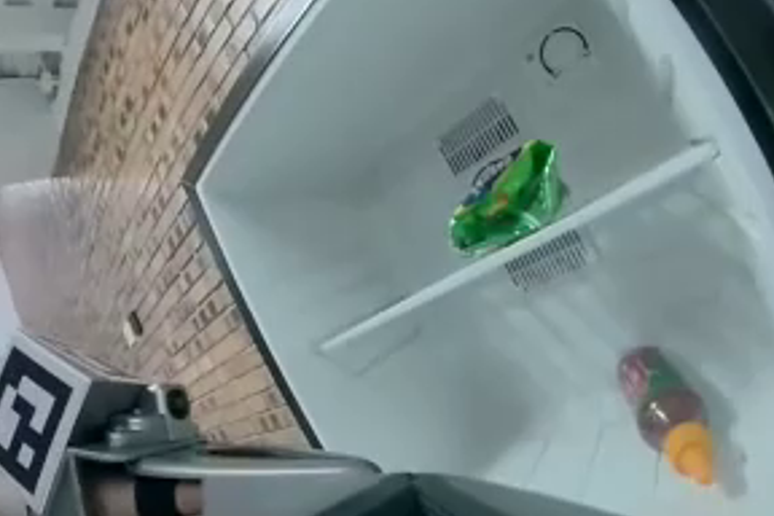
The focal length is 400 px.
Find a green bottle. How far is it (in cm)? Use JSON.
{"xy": [503, 197], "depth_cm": 26.1}
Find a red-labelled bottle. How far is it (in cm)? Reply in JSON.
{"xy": [665, 409], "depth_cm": 26.0}
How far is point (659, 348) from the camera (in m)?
0.351
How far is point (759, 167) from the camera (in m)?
0.125
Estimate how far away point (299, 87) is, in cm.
28.7
